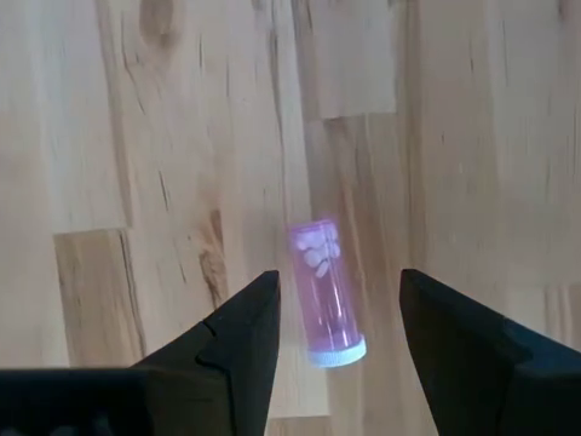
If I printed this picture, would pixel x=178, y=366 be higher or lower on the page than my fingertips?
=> Lower.
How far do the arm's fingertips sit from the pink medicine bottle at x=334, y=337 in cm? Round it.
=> ~8cm.
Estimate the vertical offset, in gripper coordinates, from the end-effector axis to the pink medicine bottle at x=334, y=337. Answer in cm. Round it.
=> Down: 6cm.
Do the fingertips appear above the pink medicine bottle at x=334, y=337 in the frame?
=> Yes.
